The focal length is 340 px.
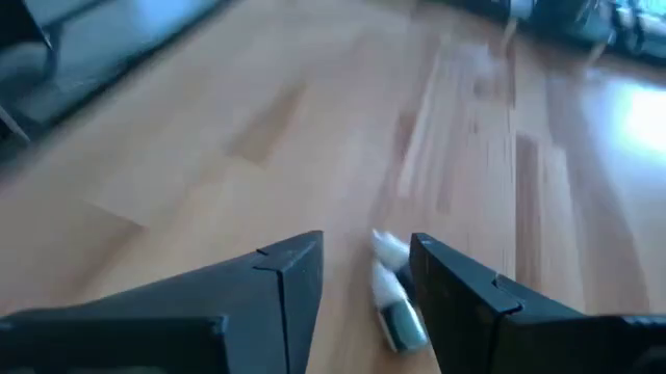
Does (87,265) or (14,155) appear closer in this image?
(87,265)

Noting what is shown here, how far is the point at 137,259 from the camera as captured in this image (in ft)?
0.60

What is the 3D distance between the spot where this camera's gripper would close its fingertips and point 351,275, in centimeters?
9.4

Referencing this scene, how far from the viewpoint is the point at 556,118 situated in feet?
1.07

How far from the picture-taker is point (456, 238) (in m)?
0.22

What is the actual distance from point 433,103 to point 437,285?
0.26 metres

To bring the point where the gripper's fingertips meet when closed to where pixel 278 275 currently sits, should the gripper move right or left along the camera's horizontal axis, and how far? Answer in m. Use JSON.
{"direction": "left", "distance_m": 0.023}

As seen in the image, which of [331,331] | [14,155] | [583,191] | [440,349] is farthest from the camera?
[583,191]

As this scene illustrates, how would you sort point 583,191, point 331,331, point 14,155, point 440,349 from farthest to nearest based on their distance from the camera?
point 583,191, point 14,155, point 331,331, point 440,349

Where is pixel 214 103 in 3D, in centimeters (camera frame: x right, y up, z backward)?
(-9.9, 6.7, -26.7)

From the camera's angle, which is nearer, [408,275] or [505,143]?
[408,275]

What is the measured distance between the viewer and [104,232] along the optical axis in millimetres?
190

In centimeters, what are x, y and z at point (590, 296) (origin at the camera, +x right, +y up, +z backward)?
(15.9, -6.9, -21.2)

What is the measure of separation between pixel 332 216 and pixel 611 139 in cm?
28.8

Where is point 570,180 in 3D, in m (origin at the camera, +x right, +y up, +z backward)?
(0.190, 0.006, -0.276)

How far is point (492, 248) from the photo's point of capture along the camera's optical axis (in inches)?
8.77

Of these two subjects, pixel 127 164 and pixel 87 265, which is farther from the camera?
pixel 127 164

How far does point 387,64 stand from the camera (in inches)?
13.34

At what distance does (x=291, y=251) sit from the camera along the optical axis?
3.42 inches

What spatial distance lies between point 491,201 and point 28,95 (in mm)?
335

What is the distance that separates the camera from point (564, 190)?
26.7cm

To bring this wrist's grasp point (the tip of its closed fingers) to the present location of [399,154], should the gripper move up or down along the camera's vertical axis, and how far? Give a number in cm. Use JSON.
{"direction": "up", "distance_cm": 4.5}

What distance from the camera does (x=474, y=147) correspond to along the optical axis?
0.28m

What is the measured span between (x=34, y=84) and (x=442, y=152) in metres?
0.30

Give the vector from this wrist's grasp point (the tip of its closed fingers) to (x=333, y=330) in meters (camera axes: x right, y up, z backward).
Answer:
(-0.014, -0.057, -0.067)

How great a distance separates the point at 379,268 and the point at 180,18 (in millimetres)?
312
